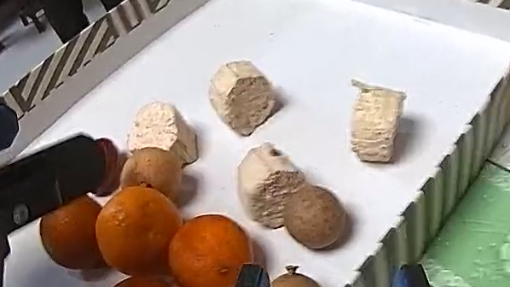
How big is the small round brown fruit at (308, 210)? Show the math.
Real size ≈ 2.3 cm
Opposite edges: (292, 194), (338, 240)
Size in the image = √((338 − 292)² + (240 − 194)²) = 65 px
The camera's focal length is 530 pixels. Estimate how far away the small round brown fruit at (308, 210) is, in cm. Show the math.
Depth = focal length × real size ÷ size in the image = 530 × 2.3 ÷ 65 = 18.8 cm
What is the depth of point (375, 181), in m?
0.208
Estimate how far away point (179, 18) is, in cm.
32.8
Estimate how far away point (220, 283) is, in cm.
17.2
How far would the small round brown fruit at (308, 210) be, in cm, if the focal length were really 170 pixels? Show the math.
Depth = focal length × real size ÷ size in the image = 170 × 2.3 ÷ 65 = 6.0 cm
